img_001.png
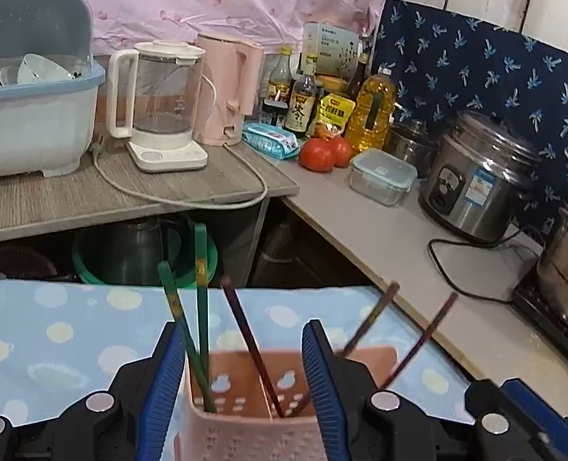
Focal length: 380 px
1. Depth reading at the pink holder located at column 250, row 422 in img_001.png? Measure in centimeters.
around 23.4 cm
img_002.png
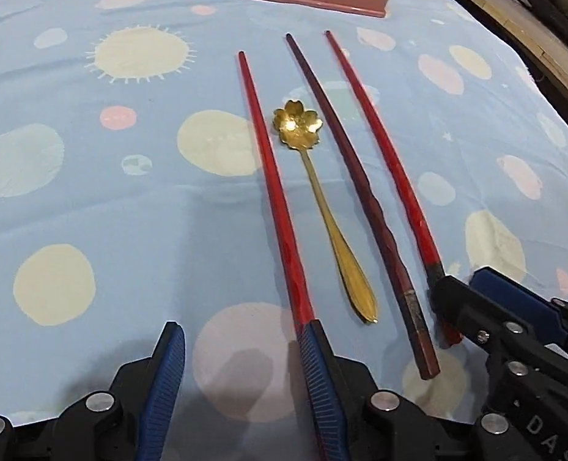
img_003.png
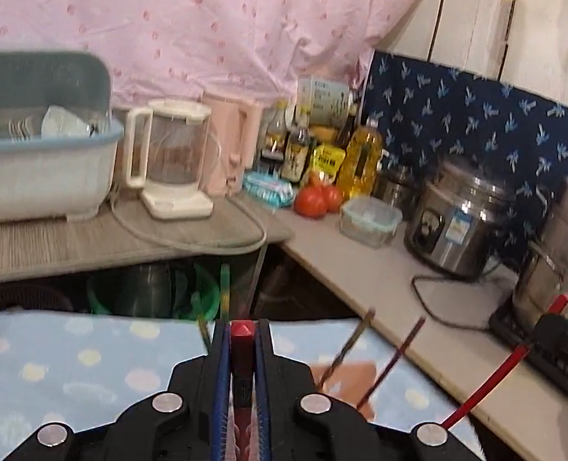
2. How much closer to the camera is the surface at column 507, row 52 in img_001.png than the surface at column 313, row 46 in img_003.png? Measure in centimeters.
30.9 cm
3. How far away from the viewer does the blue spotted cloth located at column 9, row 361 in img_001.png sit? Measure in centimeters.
around 33.3 cm
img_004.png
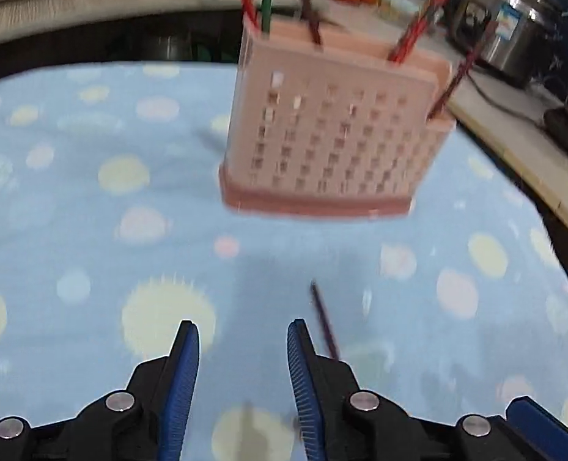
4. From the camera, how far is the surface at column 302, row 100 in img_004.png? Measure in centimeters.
around 24.9 cm
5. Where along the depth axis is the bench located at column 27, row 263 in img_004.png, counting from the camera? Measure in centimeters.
around 22.9 cm
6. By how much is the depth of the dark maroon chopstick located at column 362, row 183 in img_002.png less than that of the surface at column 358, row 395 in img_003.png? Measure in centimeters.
22.0 cm
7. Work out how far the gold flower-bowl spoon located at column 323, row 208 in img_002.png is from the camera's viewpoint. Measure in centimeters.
around 18.2 cm
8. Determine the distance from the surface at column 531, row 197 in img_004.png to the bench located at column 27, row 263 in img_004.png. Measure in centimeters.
around 62.2 cm
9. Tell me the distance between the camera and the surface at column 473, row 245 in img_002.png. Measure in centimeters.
around 19.6 cm
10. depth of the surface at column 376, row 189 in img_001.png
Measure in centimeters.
around 84.3 cm
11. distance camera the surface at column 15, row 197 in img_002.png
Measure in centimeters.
around 14.1 cm
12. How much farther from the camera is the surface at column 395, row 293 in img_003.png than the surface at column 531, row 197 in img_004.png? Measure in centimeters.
30.2 cm
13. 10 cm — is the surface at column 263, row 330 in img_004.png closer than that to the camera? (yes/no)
no
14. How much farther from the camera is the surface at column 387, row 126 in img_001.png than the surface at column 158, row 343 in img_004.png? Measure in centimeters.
76.4 cm
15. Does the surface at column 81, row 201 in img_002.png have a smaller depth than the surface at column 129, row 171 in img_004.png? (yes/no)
yes
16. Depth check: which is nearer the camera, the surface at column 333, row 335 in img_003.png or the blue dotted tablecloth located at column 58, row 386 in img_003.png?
the blue dotted tablecloth located at column 58, row 386 in img_003.png
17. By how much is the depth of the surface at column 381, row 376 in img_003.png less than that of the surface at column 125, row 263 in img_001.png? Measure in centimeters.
37.1 cm
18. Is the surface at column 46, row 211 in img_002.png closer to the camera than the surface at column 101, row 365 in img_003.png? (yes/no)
yes
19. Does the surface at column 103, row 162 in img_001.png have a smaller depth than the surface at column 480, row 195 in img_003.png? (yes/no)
yes
